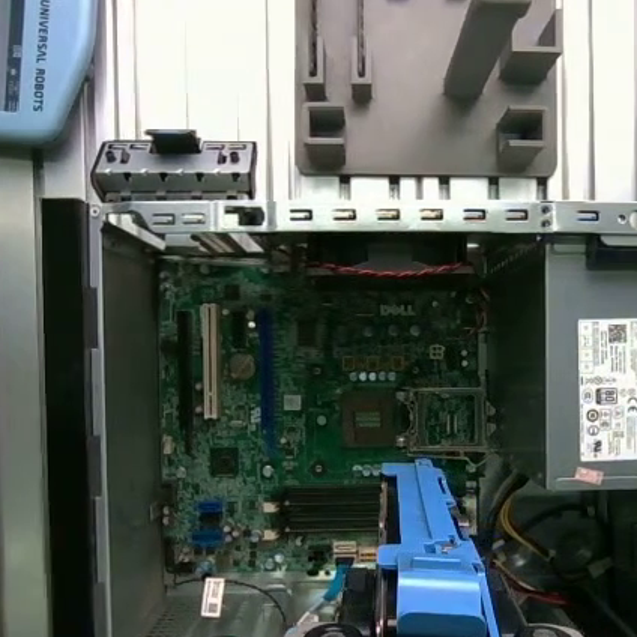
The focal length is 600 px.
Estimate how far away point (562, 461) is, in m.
0.32
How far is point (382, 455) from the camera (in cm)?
45.9
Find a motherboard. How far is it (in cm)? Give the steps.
Position in the image: (302, 380)
Edge pixels: (161, 417), (490, 417)
Apparent span = 490 - 161 = 329 px
True span ~ 24.8 cm
Distance = focal length * true span / apparent span = 600 * 24.8 / 329 = 45.2 cm
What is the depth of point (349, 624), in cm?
11.9
